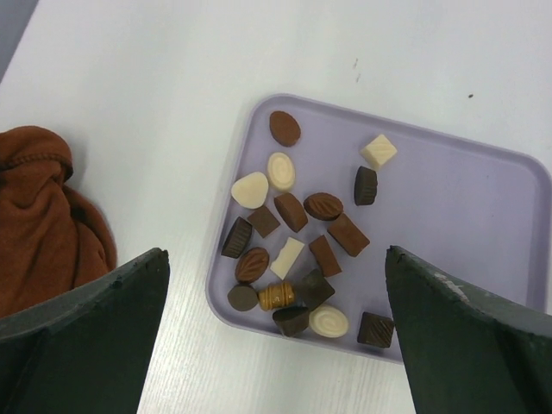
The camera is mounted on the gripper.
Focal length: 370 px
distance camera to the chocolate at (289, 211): 0.325m
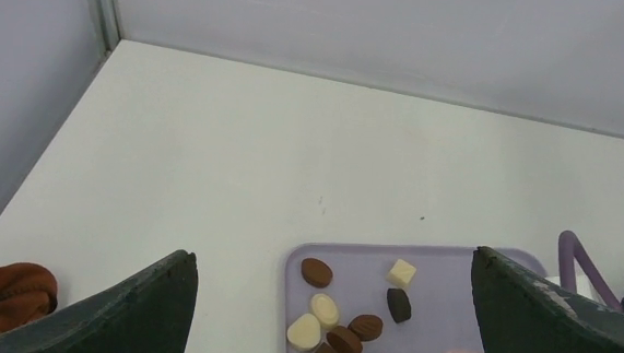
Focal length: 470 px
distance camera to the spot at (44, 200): 0.519m
